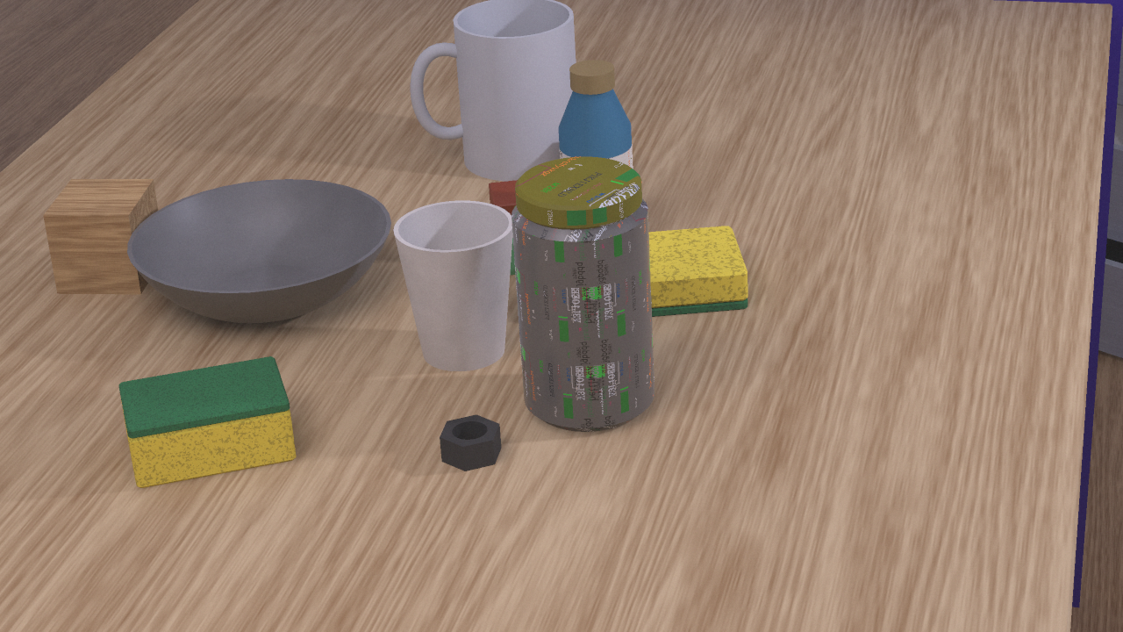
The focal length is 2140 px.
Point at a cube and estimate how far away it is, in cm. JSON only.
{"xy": [97, 234], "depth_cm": 145.3}
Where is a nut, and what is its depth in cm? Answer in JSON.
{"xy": [470, 442], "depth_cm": 124.0}
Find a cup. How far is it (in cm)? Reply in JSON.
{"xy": [458, 280], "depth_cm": 131.2}
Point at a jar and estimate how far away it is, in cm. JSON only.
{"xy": [583, 293], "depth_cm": 122.8}
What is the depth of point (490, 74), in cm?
157.2
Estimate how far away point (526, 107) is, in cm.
158.1
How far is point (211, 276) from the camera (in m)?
1.480
